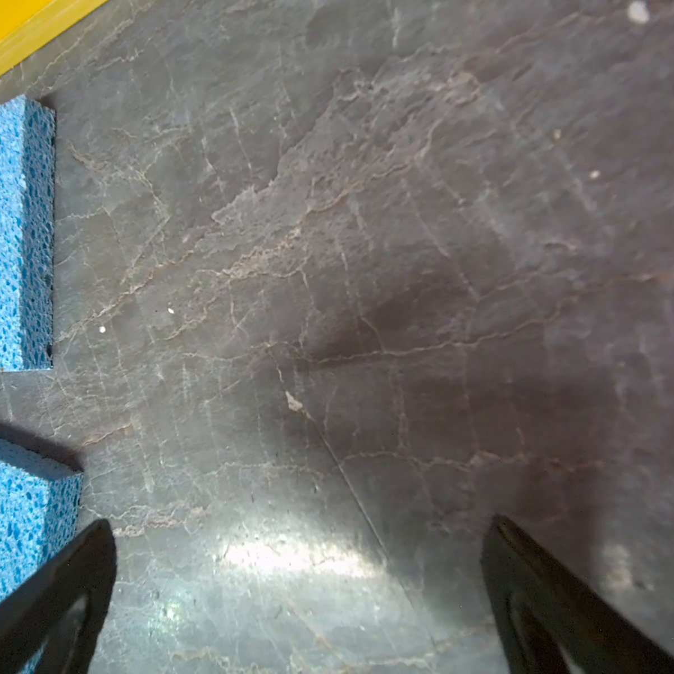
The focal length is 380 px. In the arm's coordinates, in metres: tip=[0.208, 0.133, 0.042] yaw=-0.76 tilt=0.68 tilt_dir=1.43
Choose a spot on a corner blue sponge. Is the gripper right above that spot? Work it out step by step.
Corner blue sponge: pixel (10, 495)
Spot straight below the gripper: (331, 499)
Gap right in the image ~ -0.138 m
Gap up in the image ~ -0.011 m
Image right, in the arm's axes = (cos(yaw), sin(yaw)) = (cos(-0.76), sin(-0.76)) = (0.725, -0.689)
Image up, in the arm's axes = (-sin(yaw), cos(yaw)) = (0.689, 0.725)
Move = gap right * image right + gap up * image up = -0.138 * (0.725, -0.689) + (-0.011) * (0.689, 0.725) = (-0.108, 0.087) m
Target = tip + move = (0.208, 0.133) + (-0.108, 0.087) = (0.100, 0.220) m
Length of the move = sqrt((-0.108)**2 + 0.087**2) = 0.139 m
Lined up (within 0.02 m)? 0.139 >= 0.02, so no
